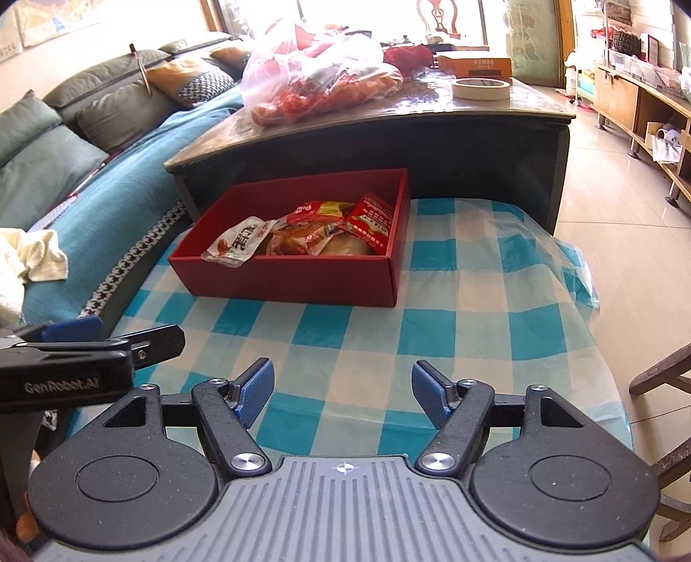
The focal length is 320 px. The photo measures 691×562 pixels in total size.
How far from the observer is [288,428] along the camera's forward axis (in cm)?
26.6

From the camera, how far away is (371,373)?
0.947 ft

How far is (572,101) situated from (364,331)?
2428 mm

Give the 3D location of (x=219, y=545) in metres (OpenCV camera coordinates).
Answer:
(-0.019, 0.038, 0.034)

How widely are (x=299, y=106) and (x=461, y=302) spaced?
13.02 inches

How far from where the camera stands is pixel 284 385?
0.976 feet

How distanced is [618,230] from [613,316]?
0.36 meters

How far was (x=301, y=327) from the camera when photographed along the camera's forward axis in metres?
0.34

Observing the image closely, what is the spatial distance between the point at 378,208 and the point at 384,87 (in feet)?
0.71

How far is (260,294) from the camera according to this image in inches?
14.74

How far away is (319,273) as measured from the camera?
0.32m

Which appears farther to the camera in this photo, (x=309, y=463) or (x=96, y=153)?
(x=96, y=153)

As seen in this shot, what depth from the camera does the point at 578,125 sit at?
4.141 ft

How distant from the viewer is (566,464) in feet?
0.15

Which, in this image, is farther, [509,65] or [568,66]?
[568,66]

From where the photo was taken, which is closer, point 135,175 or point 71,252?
point 71,252

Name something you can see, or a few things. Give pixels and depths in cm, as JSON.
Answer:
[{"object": "tape roll", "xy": [480, 89], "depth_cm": 35.4}, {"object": "dark coffee table", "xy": [432, 126], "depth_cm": 36.8}, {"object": "red packet", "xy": [374, 221], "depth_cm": 36.4}, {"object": "blue-checked cloth", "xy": [454, 329], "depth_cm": 30.1}, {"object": "white pouch", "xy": [240, 240], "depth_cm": 34.8}, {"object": "orange carton", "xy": [475, 65], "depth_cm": 48.8}]

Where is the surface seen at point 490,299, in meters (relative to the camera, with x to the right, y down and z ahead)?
(0.152, 0.008, 0.312)
